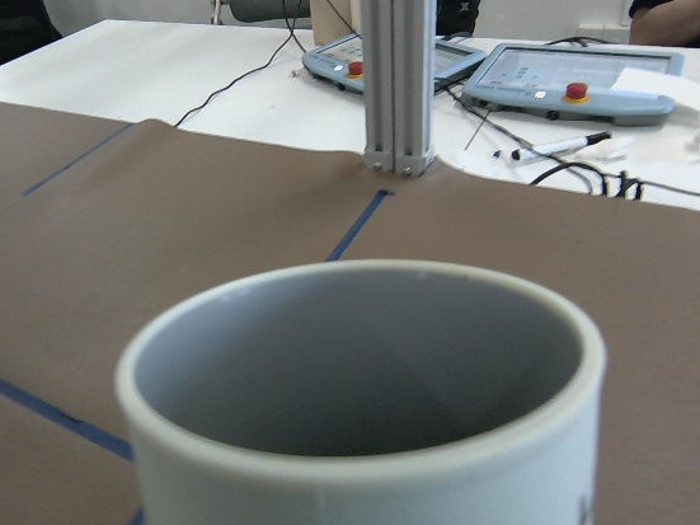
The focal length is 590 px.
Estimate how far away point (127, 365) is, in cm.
11.3
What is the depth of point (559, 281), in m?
0.466
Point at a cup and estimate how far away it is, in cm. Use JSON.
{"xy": [348, 399], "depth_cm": 14.6}
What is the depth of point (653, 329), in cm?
41.6
